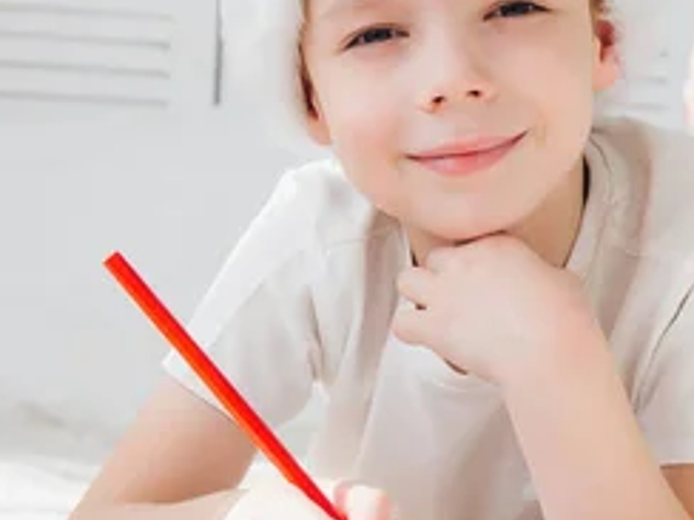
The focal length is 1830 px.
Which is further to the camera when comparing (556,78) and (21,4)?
(21,4)

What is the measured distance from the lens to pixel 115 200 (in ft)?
6.86

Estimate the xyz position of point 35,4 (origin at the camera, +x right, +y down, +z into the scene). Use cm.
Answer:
(-40, -33, 237)

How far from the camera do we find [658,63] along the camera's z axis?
96.2 inches

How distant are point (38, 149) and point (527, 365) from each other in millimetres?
1254

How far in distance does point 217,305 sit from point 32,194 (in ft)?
3.20

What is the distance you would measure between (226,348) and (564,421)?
0.28 m

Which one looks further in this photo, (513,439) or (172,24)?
(172,24)

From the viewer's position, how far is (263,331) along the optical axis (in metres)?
1.16

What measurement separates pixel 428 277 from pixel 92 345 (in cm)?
103

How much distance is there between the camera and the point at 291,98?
3.76ft

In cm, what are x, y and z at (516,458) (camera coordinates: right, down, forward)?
(11, 12, 115)

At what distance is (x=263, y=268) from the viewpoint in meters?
1.16

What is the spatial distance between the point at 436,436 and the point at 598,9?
0.28m

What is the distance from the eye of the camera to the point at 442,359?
111 centimetres

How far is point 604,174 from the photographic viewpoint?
3.82 feet

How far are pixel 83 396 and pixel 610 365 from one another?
1.07 metres

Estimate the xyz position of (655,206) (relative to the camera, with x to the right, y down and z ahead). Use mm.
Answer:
(191, -33, 1122)

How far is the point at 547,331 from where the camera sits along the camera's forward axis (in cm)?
97

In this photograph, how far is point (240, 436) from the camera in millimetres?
1137

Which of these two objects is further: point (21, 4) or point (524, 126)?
point (21, 4)
